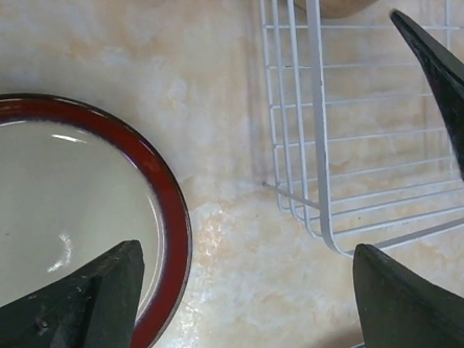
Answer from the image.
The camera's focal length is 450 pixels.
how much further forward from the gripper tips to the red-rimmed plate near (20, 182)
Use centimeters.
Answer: 11.3cm
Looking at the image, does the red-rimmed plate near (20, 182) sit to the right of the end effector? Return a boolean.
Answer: false
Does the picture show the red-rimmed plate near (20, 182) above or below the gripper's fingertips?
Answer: above
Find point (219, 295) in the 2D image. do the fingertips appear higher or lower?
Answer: higher
